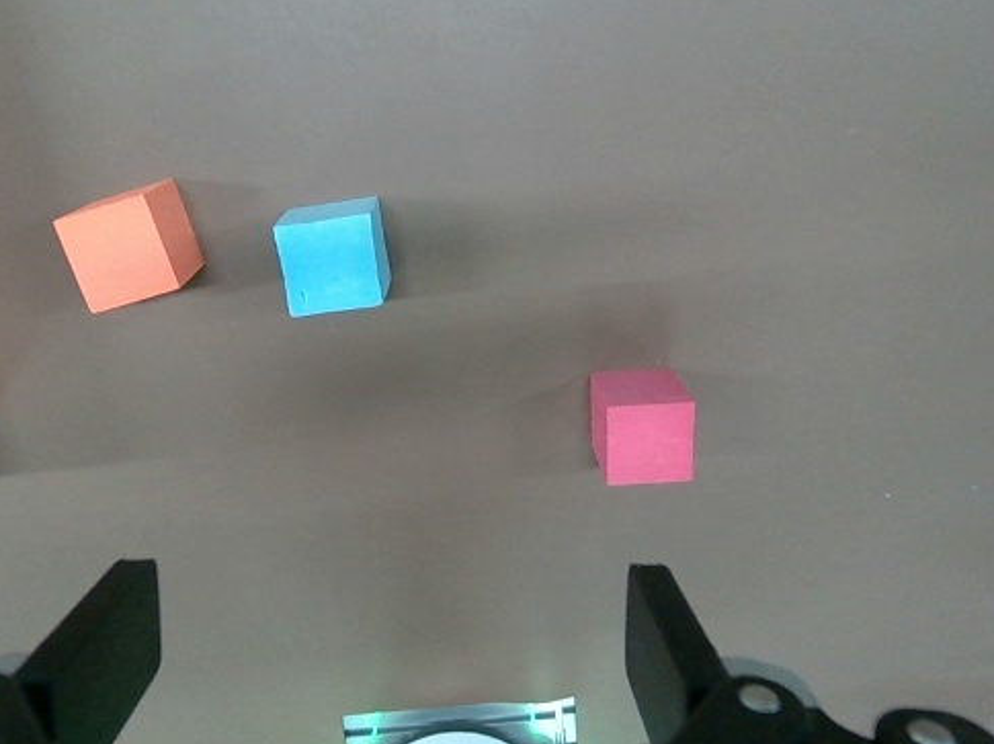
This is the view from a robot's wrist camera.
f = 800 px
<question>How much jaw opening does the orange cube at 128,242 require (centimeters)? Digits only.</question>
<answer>7.8</answer>
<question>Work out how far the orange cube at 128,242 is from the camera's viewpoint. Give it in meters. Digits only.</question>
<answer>0.482</answer>
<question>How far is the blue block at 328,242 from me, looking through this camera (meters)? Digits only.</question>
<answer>0.484</answer>
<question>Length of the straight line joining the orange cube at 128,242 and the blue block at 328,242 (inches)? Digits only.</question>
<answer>4.8</answer>
